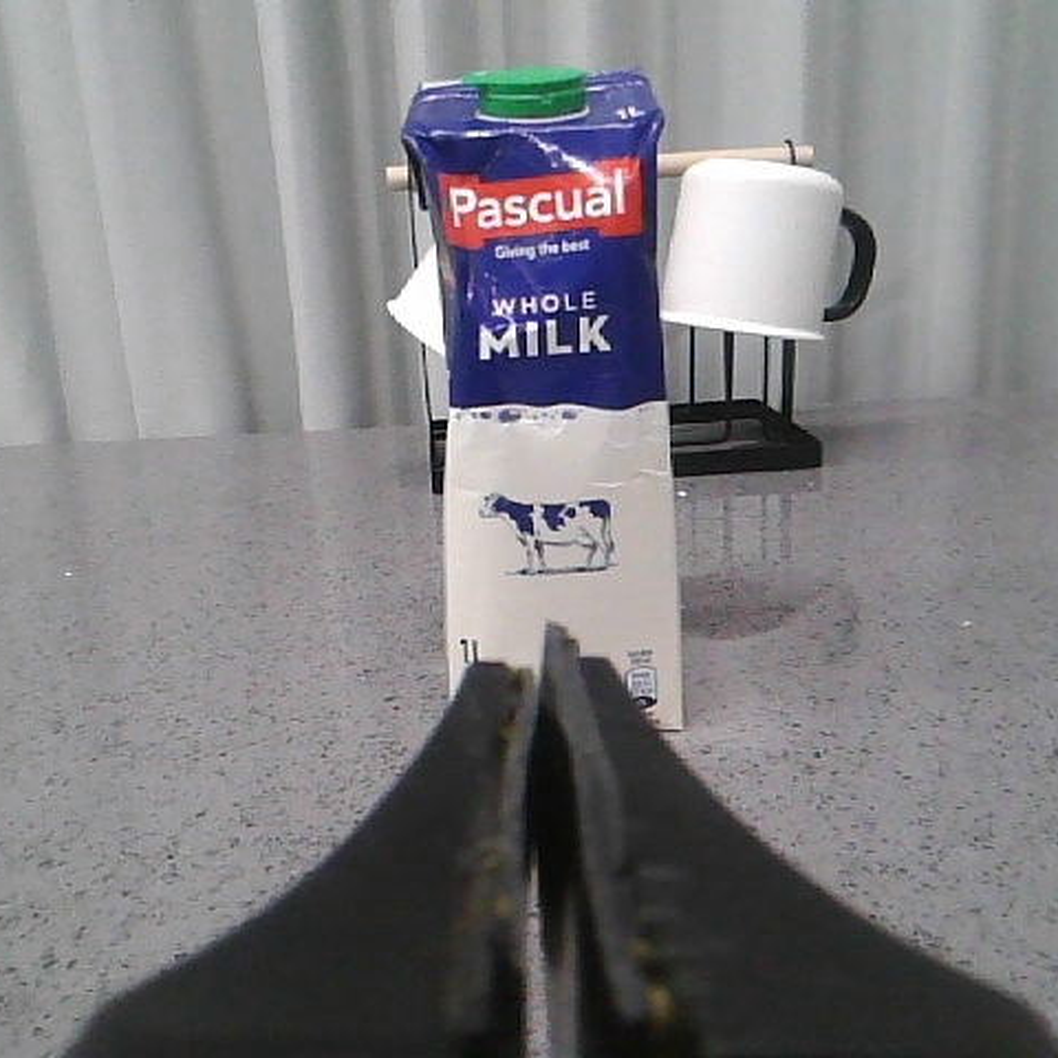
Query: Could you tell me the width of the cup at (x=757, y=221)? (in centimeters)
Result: 8.6 cm
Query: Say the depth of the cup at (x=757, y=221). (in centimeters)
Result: 56.0 cm
